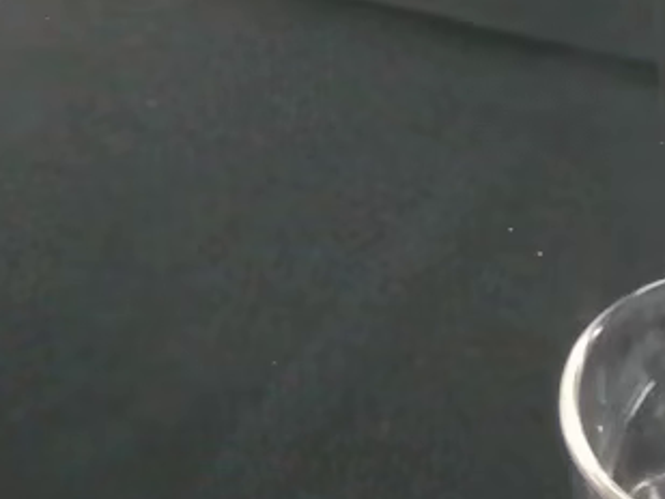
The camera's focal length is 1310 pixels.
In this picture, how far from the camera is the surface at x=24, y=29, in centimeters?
Depth: 54.8 centimeters.
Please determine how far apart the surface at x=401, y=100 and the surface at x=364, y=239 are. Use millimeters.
I get 74 millimeters.
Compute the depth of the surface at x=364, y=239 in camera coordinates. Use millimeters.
422 millimeters from the camera.
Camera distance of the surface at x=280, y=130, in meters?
The depth is 0.471 meters.
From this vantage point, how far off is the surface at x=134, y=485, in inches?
Somewhere near 14.4 inches.
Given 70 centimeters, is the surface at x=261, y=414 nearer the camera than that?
yes
